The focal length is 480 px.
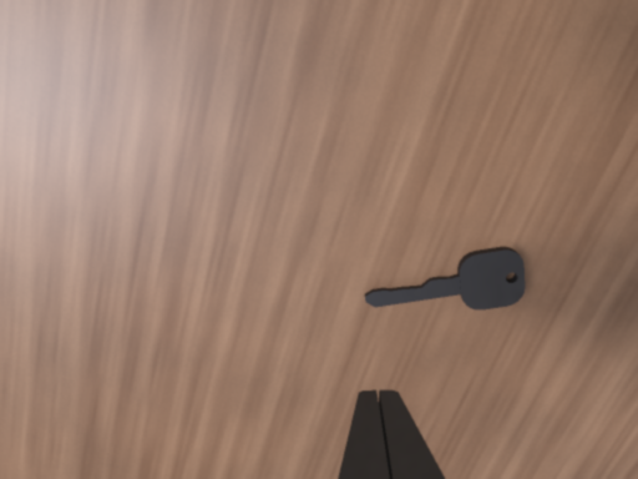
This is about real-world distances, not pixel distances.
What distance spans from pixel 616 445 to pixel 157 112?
8.42 inches

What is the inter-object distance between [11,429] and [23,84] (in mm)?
143

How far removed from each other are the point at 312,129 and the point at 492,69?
57 millimetres

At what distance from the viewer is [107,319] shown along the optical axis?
18.0 cm

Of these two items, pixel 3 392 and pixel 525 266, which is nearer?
pixel 525 266

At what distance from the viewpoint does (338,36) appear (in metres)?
0.142

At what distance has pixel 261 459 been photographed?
202 mm

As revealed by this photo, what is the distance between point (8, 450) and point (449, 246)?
0.667 feet

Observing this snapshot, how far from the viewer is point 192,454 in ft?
0.663

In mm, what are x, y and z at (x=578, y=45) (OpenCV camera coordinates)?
(76, -57, 140)

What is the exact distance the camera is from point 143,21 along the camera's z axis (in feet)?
0.467

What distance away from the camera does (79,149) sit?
0.515 ft

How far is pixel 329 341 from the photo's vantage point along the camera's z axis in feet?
0.589

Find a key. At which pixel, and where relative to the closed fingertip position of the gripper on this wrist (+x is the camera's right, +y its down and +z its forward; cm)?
(469, 282), offset (3.8, -2.2, 5.2)

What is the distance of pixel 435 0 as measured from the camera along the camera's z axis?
5.41 inches

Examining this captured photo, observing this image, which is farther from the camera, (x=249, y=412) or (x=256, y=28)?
(x=249, y=412)

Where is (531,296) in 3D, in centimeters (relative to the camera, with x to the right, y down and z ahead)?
(7.5, 2.0, 16.9)

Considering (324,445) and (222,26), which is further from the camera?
(324,445)
